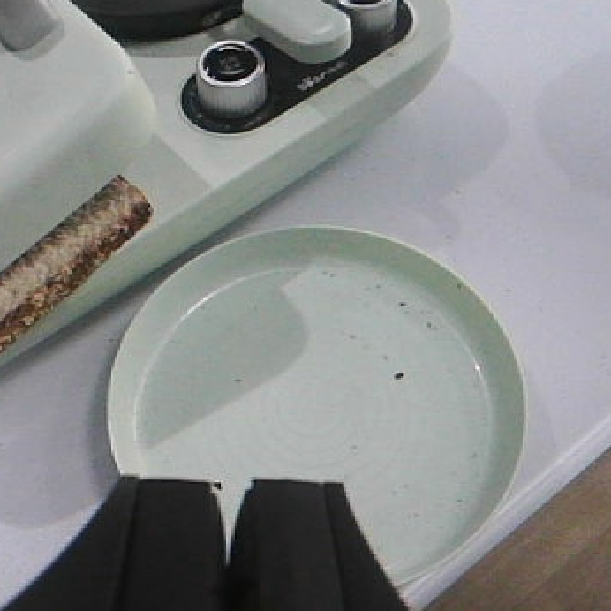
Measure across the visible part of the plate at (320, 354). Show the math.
True span ≈ 18.2 cm
Opposite edges: (135, 318), (517, 456)
Span in the image = √((517 - 135)² + (456 - 318)²) = 406 px
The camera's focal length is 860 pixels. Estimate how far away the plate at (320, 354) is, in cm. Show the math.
Distance from the camera = focal length · true span / span in the image = 860 · 18.2 / 406 = 38.6 cm
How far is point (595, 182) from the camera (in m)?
0.460
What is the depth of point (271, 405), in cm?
40.0
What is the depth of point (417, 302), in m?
0.422
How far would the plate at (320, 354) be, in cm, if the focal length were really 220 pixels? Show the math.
Distance from the camera = focal length · true span / span in the image = 220 · 18.2 / 406 = 9.9 cm
